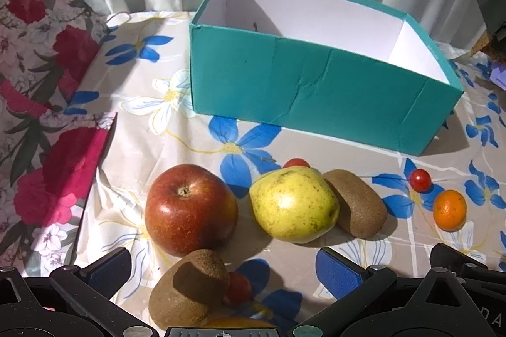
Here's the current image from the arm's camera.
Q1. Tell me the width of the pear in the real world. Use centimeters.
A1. 5.9

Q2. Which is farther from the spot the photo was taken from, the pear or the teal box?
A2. teal box

